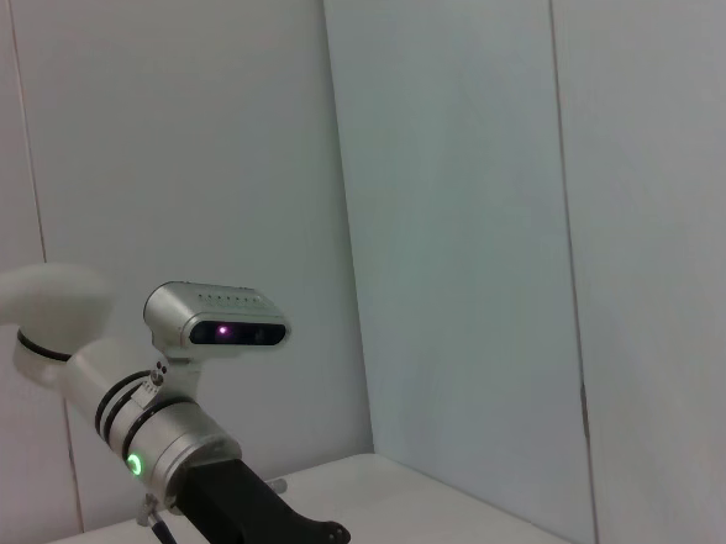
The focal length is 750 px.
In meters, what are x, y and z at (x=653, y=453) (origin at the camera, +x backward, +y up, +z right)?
(-0.599, -0.146, 0.233)

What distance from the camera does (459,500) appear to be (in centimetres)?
82.1

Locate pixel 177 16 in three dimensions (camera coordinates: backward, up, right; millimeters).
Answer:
(-890, 301, -218)

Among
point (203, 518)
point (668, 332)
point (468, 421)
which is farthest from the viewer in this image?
point (468, 421)

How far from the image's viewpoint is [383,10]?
2.846 feet

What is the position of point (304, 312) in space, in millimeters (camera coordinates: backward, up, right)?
(-981, -54, -77)

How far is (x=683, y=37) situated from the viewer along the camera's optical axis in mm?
532

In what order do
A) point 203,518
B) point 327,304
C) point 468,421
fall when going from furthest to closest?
point 327,304, point 468,421, point 203,518

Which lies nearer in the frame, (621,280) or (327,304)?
(621,280)

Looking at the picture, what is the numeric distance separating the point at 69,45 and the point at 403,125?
376 mm

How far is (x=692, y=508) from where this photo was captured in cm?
57.4

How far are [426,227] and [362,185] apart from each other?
0.149m

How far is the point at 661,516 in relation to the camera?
60.0 cm

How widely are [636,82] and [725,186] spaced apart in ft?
0.363

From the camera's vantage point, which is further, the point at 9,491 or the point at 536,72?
the point at 9,491

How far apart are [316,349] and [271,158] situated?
10.10 inches

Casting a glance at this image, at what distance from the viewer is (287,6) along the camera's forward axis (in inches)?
37.83

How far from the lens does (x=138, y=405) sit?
514mm

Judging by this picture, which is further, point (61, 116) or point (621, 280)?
point (61, 116)

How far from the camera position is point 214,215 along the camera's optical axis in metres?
0.920

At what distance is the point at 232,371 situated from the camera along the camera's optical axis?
0.936 meters

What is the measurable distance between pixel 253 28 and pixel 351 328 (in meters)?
0.406

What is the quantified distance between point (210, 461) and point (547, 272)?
34.9cm
